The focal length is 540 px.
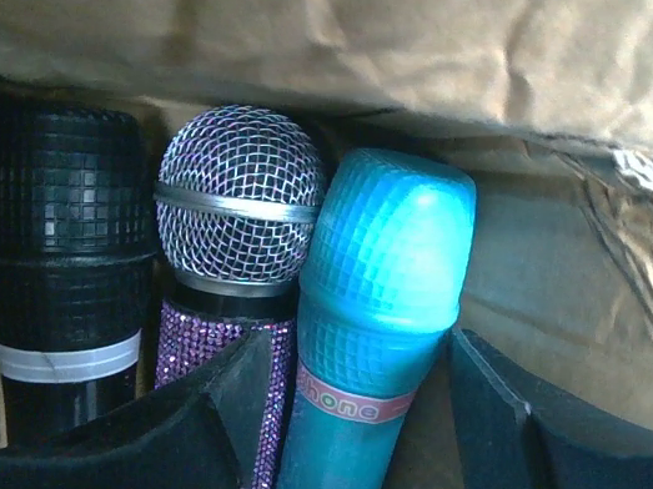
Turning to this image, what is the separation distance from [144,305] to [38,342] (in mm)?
27

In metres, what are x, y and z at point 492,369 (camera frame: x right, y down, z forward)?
(0.033, 0.025, 0.104)

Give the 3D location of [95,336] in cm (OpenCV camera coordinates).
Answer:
(-5.8, 2.3, 13.9)

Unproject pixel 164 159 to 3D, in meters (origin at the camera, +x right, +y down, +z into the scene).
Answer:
(-0.041, -0.021, 0.141)

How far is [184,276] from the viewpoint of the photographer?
14.3 centimetres

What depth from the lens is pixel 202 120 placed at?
5.44 inches

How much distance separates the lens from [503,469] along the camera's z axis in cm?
8.7

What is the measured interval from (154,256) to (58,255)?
26mm

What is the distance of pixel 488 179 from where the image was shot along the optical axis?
0.463ft

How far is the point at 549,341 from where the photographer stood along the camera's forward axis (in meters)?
0.124

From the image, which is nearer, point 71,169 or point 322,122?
point 71,169

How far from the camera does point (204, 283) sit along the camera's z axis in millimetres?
141

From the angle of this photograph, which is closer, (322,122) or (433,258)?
(433,258)

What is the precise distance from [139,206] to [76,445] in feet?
0.263

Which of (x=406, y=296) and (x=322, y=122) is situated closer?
(x=406, y=296)

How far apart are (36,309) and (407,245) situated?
0.291ft

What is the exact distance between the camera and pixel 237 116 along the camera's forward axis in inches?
5.43

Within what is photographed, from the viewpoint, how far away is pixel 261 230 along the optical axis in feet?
0.442

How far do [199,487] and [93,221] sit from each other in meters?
0.072

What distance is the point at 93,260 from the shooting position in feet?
0.436

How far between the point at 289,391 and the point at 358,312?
1.65 inches
